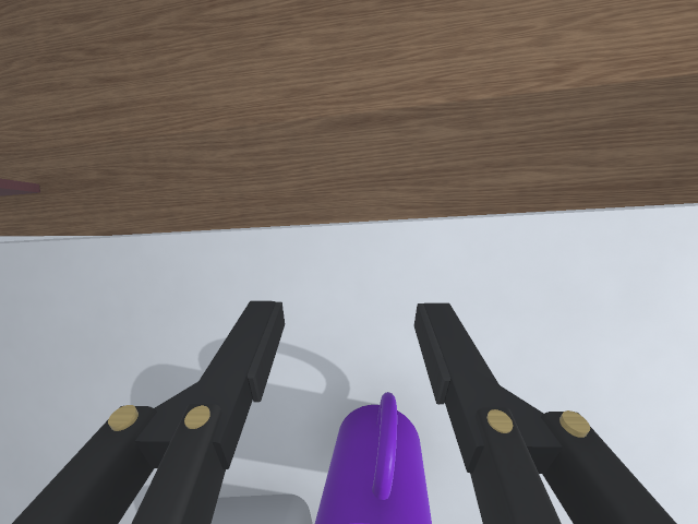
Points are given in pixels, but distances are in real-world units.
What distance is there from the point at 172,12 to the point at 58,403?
1.464 m

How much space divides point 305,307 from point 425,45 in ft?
3.758

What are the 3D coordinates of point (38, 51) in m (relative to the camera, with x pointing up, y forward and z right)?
(0.917, 1.212, -1.356)

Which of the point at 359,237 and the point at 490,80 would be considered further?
the point at 490,80

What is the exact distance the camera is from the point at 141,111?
116.9 centimetres

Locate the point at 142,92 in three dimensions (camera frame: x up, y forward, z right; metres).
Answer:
(0.709, 1.160, -0.864)

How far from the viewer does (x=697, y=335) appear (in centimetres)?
19.5

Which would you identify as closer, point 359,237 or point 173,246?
point 359,237

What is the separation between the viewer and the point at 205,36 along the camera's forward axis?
1.098 metres

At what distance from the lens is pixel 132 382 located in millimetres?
269

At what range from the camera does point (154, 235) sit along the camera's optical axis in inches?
9.84

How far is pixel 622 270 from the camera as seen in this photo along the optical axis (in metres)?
0.198

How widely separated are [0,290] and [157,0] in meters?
1.421

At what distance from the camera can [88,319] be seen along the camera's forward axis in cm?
26.9

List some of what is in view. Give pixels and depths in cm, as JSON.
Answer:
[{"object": "mug", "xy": [358, 465], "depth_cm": 17.5}]

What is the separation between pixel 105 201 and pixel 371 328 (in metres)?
1.530

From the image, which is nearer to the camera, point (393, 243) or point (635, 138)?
point (393, 243)

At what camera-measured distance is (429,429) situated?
0.230 metres
